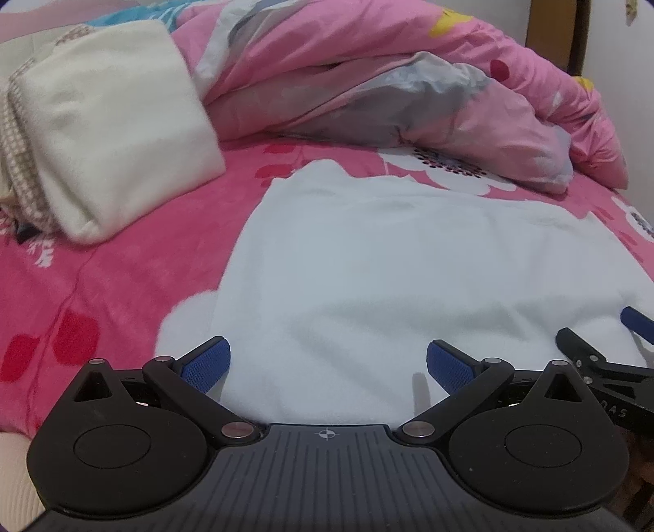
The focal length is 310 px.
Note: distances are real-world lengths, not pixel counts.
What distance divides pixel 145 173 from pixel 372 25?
1.224 feet

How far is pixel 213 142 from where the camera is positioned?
339mm

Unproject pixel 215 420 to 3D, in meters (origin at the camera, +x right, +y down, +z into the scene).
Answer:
(-0.026, 0.036, 0.062)

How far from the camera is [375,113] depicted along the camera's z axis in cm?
43.1

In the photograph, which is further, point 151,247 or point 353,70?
point 353,70

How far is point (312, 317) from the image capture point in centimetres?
17.4

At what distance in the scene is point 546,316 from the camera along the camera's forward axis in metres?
0.179

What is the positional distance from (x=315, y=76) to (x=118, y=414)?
466mm

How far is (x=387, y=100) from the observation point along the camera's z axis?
412 millimetres

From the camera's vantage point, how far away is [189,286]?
202 mm

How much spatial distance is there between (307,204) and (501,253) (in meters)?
0.182

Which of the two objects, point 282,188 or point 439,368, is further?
point 282,188

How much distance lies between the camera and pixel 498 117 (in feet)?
1.288

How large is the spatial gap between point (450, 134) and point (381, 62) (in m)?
0.157

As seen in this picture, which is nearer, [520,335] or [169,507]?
[169,507]

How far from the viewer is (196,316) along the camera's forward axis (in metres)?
0.184

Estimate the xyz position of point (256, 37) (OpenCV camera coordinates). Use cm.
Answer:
(-10.0, -31.6, 32.8)
